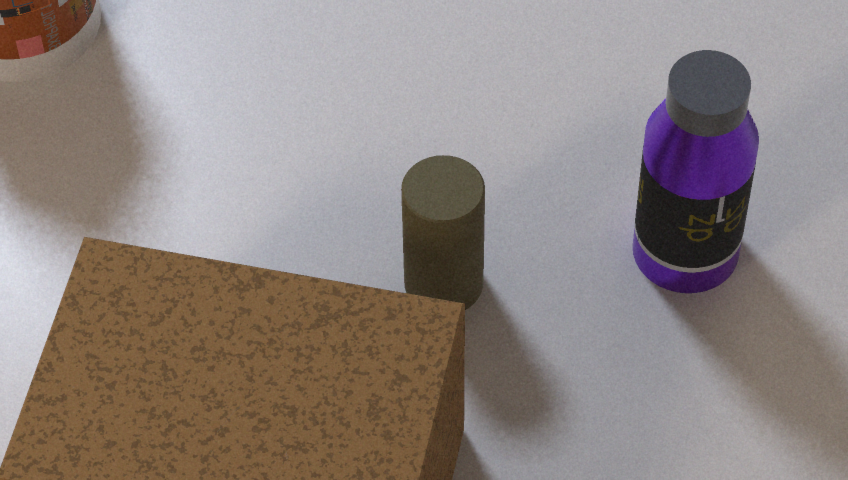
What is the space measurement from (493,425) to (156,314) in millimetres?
148

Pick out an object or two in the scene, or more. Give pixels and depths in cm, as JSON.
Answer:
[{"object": "cylinder", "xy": [443, 229], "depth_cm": 87.1}]

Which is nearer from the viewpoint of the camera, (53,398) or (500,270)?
(53,398)

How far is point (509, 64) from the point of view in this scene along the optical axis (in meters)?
0.992

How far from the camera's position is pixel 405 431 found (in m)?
0.788

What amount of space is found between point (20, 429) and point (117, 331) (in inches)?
1.93

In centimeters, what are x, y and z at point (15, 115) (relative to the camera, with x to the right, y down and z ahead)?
(-17.1, -5.2, 97.9)

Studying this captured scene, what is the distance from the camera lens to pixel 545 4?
101.0 centimetres

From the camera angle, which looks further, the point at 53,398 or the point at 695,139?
the point at 695,139

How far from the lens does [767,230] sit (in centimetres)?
94.2

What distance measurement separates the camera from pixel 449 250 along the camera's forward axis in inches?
34.74

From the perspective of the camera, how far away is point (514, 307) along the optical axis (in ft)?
3.025

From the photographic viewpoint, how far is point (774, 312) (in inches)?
36.19

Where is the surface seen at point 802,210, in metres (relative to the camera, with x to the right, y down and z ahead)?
(0.153, -0.012, 0.947)

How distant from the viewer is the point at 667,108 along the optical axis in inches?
33.73

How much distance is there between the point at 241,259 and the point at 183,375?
141 millimetres

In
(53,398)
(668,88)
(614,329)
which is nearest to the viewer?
(53,398)

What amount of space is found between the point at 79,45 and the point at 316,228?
137 mm
